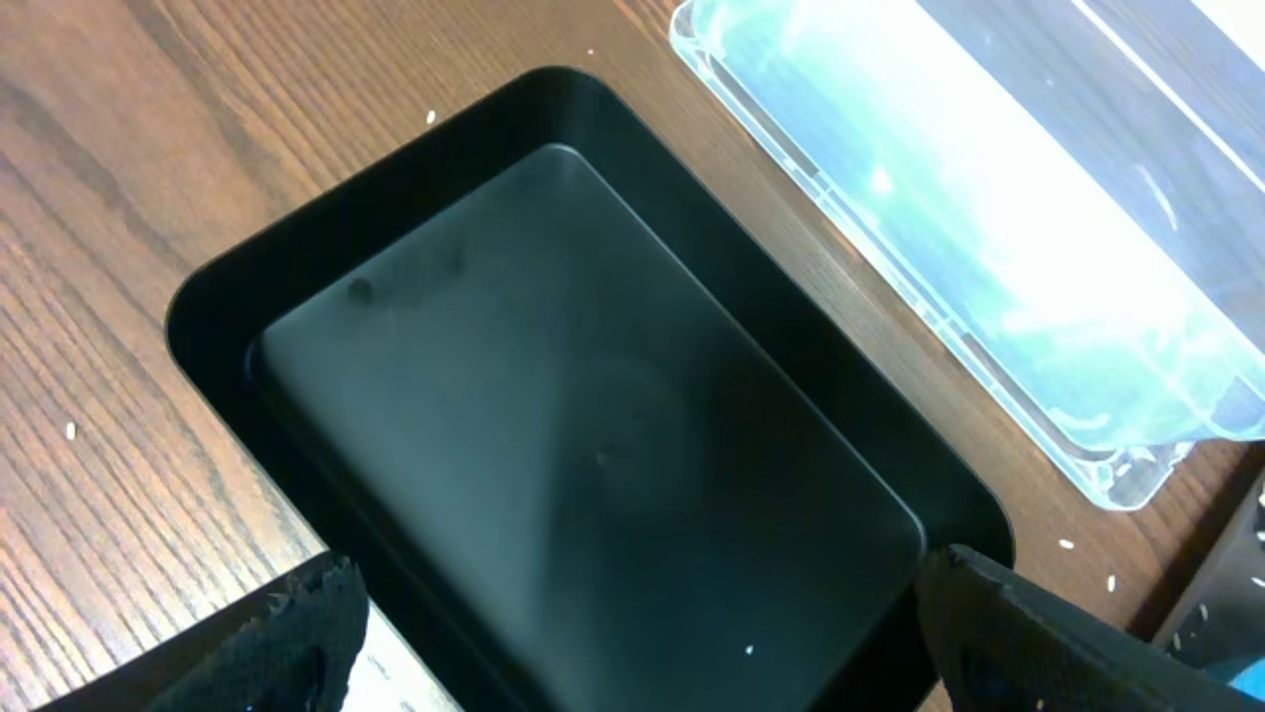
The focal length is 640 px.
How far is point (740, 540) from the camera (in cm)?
25.6
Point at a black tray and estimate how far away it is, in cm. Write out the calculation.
Position in the image: (560, 412)
Edge pixels: (398, 628), (791, 281)
Size in the image = √((791 - 398)² + (628 - 281)²) = 524 px
Real size ≈ 19.1 cm
Depth = focal length × real size / size in the image = 640 × 19.1 / 524 = 23.3 cm
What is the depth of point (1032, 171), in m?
0.236
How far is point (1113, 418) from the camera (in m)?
0.304
